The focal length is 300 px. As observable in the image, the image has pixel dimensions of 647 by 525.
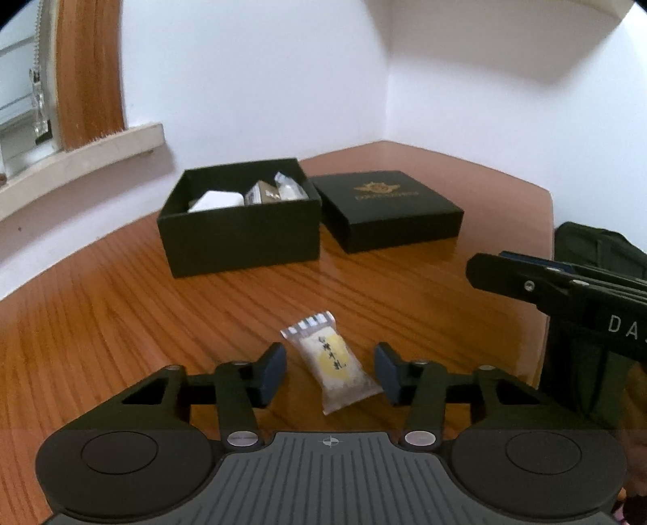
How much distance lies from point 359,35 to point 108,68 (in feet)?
1.575

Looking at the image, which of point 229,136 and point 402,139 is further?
point 402,139

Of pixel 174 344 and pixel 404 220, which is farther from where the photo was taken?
pixel 404 220

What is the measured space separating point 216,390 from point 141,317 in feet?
0.503

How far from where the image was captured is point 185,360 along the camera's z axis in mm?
166

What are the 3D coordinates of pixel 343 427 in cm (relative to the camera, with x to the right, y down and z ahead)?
(0.7, 7.7, 13.8)

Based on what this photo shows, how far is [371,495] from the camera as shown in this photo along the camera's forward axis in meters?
0.042

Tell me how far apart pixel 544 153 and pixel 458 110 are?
0.211 m

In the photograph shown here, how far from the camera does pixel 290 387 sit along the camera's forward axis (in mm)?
157

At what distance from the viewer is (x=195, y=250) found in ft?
0.721

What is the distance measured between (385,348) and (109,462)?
0.117m

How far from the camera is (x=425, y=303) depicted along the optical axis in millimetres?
216

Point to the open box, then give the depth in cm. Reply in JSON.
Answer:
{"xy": [242, 226], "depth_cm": 21.8}

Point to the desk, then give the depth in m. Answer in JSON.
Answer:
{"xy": [121, 323], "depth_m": 0.185}

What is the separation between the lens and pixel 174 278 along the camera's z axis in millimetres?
230

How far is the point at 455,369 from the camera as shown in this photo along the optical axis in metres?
0.167

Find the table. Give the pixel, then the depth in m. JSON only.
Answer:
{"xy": [100, 323], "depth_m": 0.182}

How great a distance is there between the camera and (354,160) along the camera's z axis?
512 millimetres

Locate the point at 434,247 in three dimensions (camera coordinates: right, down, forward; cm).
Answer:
(10.0, -2.6, 28.0)

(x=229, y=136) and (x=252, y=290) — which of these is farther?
(x=229, y=136)

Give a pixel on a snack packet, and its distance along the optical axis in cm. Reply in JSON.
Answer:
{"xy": [331, 363], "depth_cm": 15.3}
